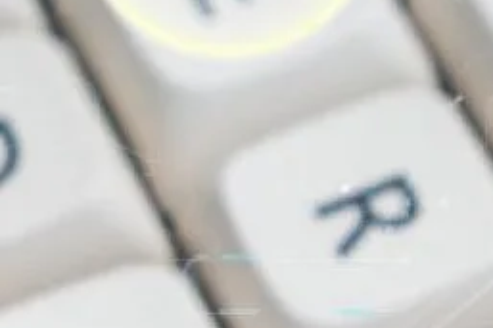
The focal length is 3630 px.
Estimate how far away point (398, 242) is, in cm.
19.8
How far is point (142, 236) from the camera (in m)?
0.20
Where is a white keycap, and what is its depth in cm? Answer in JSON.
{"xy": [225, 14], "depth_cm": 20.3}
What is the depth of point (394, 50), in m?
0.20
